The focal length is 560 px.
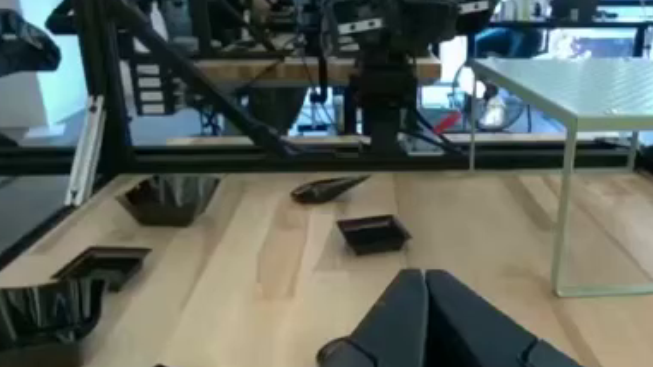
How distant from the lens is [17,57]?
916mm

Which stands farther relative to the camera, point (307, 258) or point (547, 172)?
point (547, 172)

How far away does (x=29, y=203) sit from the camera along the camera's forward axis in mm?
751

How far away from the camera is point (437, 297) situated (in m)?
0.089

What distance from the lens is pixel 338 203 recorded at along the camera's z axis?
656mm

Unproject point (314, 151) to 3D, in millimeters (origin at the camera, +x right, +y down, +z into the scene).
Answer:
(-14, -43, 768)

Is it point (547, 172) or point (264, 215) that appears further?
point (547, 172)

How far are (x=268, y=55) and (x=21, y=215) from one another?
1.220 metres

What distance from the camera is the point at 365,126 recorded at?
761 millimetres

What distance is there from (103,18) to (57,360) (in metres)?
0.471

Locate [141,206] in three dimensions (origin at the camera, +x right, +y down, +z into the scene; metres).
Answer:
(-0.193, 0.025, 0.611)

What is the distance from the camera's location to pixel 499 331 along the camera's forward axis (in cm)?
7.4

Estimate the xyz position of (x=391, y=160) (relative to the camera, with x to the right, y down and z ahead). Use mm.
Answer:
(91, -31, 758)

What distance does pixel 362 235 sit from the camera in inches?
21.78

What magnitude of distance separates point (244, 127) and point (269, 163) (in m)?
0.060

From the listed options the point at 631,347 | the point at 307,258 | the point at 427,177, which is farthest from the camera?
the point at 427,177

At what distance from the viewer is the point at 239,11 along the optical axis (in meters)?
2.267

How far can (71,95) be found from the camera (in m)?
4.138

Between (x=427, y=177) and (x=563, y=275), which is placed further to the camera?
(x=427, y=177)

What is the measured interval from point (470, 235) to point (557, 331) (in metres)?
0.174

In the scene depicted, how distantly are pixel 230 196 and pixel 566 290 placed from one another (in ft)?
1.343

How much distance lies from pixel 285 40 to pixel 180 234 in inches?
56.53

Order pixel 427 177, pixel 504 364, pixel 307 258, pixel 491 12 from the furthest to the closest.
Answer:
pixel 427 177, pixel 491 12, pixel 307 258, pixel 504 364
